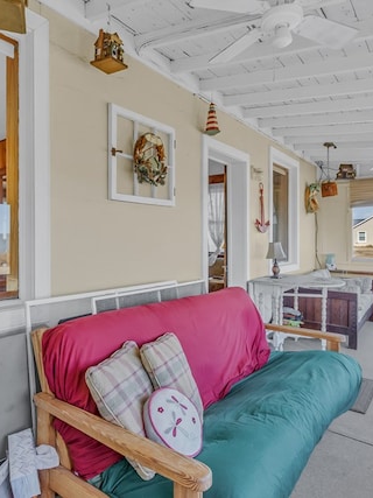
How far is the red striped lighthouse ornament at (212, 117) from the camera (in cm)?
302.3
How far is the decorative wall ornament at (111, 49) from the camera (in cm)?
205.9
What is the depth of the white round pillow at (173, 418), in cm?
150.3
